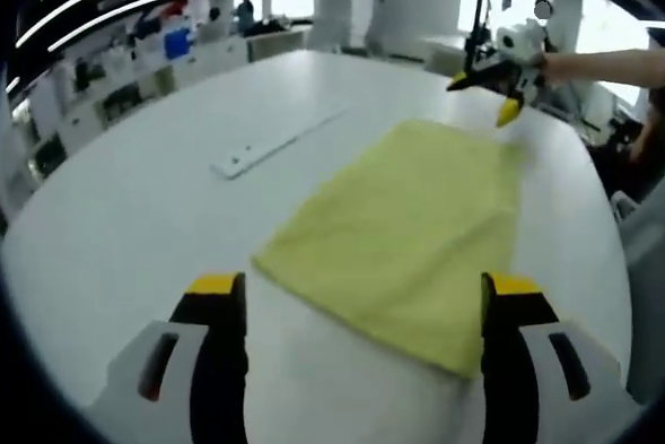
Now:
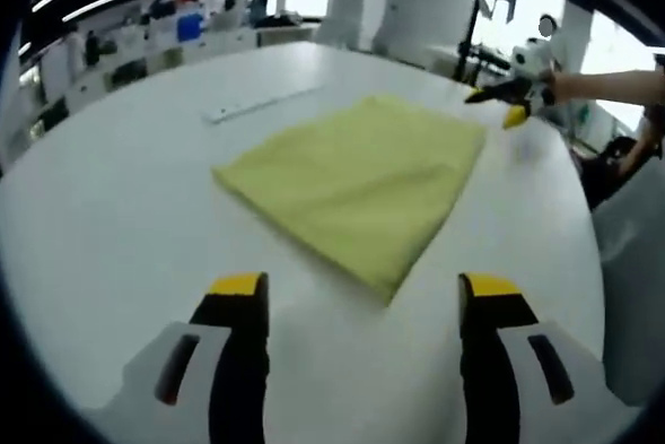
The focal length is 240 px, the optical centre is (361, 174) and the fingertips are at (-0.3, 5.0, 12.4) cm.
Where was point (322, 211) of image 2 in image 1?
[398, 305]
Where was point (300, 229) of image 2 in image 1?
[386, 334]
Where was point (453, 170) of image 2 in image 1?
[510, 215]
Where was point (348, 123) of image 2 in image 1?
[388, 168]
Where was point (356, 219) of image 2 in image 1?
[433, 307]
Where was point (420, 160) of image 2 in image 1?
[477, 210]
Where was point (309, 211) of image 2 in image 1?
[387, 308]
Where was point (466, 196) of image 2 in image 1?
[520, 240]
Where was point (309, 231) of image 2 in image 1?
[397, 334]
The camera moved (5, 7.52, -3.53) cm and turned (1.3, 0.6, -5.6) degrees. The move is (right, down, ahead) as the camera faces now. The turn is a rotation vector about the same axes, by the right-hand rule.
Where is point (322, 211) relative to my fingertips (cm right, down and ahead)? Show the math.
In image 1: (398, 305)
Lens distortion: too large to triangulate
Estimated depth ≈ 19.8 cm
Right of the camera = (x - centre x) × depth / focal length = (322 - 361) × 19.8 / 240 = -3.2 cm
Down from the camera = (y - centre y) × depth / focal length = (211 - 174) × 19.8 / 240 = 3.1 cm
From the fingertips = (right, down, depth) - fingertips = (-3.2, 3.1, 19.8) - (-0.3, 5.0, 12.4) = (-2.9, -1.9, 7.4) cm
Would the fingertips close on that exact spot? no
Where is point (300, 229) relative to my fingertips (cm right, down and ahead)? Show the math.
In image 1: (386, 334)
Lens distortion: too large to triangulate
Estimated depth ≈ 17.9 cm
Right of the camera ≈ -4.7 cm
Down from the camera ≈ 4.3 cm
From the fingertips = (right, down, depth) - fingertips = (-4.7, 4.3, 17.9) - (-0.3, 5.0, 12.4) = (-4.4, -0.7, 5.5) cm
Would the fingertips close on that exact spot? no
